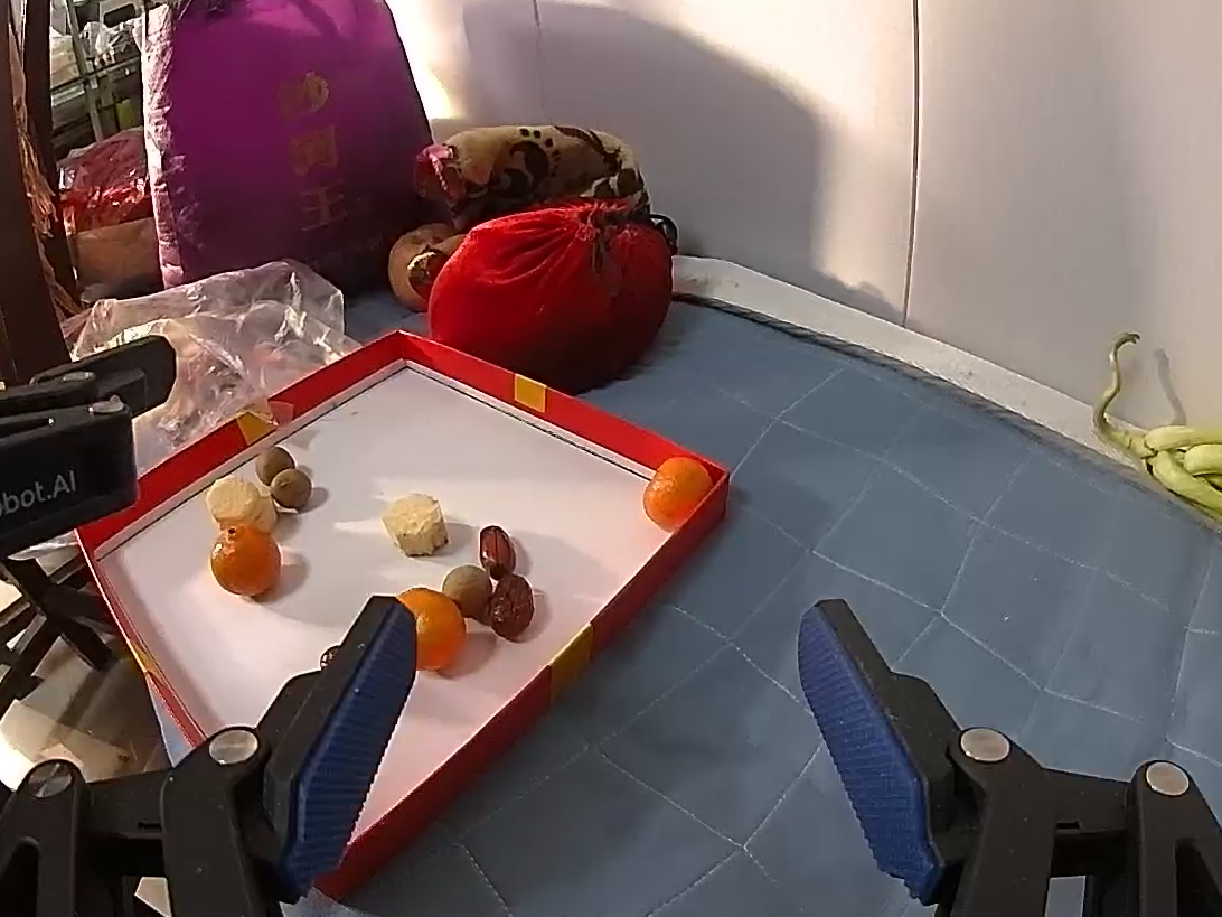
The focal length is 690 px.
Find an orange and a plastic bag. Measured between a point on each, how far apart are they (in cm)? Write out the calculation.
Orange: pixel (682, 479), depth: about 32.3 cm
Plastic bag: pixel (246, 333), depth: about 43.3 cm
Gap across the image: about 30.0 cm
Depth gap = 43.3 - 32.3 = 11.0 cm
Distance = sqrt(gap across the image^2 + depth gap^2) = sqrt(30.0^2 + 11.0^2) = 32.0 cm
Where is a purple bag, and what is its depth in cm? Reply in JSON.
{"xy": [283, 110], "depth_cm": 47.1}
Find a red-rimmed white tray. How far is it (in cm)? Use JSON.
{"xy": [407, 413], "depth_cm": 42.2}
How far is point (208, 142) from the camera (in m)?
0.464
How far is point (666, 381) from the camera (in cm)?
44.4
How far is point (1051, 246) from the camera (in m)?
0.351
